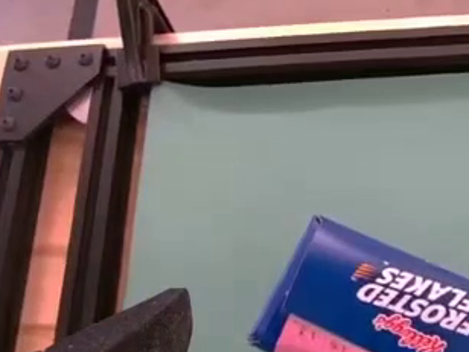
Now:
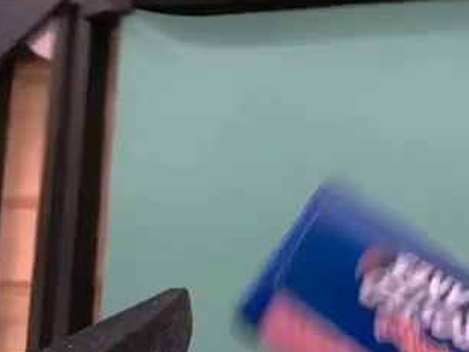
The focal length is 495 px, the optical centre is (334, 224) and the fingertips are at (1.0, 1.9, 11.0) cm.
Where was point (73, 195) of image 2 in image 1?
[99, 242]
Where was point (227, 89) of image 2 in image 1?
[244, 150]
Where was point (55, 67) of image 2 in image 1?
[90, 130]
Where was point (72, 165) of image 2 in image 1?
[99, 215]
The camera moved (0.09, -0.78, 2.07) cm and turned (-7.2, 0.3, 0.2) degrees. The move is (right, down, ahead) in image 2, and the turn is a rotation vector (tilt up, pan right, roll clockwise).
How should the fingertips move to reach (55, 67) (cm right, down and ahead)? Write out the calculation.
Same point in image 1: (90, 130)
Lens distortion: small
With the camera's turn undone = (90, 130) rotated by (7.2, -0.3, -0.2) degrees = (78, 64)
Shift in x = 78 − 55 = 23 px
Pixels from centre = 78 − 334 = -256 px
Depth = (focal length × move right − pixels from centre × move ahead) ÷ shift = (495 × 0.09 − (-256) × 2.07) ÷ 23 = (44.55 − (-529.92)) ÷ 23 = 574.47 ÷ 23 = 25.0 cm
Right of the camera ≈ -14.3 cm
Down from the camera ≈ -8.0 cm
From the fingertips = (right, down, depth) − fingertips = (-14.3, -8.0, 25.0) − (1.0, 1.9, 11.0) = (-15.3, -9.9, 14.0) cm
Between the fingers? no
